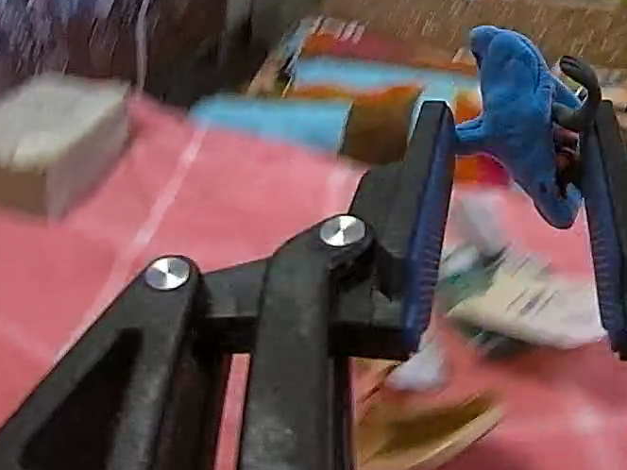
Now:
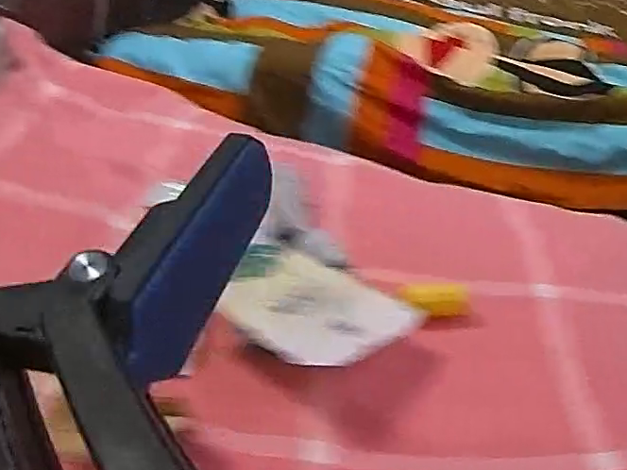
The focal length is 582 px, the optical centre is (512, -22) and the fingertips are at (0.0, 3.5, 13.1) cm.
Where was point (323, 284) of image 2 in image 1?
[540, 290]
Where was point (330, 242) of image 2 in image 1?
[527, 259]
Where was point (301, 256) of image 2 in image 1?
[508, 274]
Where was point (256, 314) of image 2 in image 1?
[505, 315]
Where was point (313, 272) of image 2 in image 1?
[524, 284]
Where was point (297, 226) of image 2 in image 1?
[495, 249]
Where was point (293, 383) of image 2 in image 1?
[542, 374]
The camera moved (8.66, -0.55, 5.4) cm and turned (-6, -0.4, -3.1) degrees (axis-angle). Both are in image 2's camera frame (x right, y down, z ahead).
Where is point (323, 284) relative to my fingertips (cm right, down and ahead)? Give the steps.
Match in image 1: (540, 290)
Lens distortion: too large to triangulate
Estimated depth ≈ 20.5 cm
Right of the camera ≈ -7.7 cm
Down from the camera ≈ 12.5 cm
Offset = (right, down, depth) − fingertips = (-7.7, 12.5, 20.5) − (0.0, 3.5, 13.1) = (-7.7, 9.0, 7.4) cm
Between the fingers? no
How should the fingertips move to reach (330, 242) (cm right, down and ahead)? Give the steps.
Match in image 1: (527, 259)
Lens distortion: too large to triangulate
Estimated depth ≈ 23.2 cm
Right of the camera ≈ -8.2 cm
Down from the camera ≈ 11.8 cm
Offset = (right, down, depth) − fingertips = (-8.2, 11.8, 23.2) − (0.0, 3.5, 13.1) = (-8.2, 8.3, 10.1) cm
Between the fingers? no
